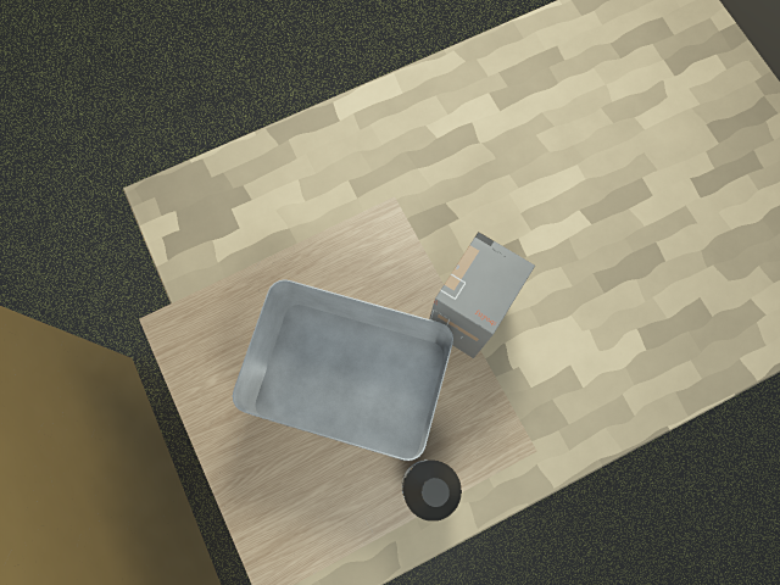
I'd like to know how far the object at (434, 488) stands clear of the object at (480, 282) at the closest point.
15.3 cm
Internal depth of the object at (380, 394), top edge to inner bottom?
12.7 cm
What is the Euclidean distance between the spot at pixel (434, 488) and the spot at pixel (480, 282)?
24.0 cm
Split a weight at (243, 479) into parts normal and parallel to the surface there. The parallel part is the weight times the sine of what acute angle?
0°
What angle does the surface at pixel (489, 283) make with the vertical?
90°
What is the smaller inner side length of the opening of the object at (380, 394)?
16.8 cm
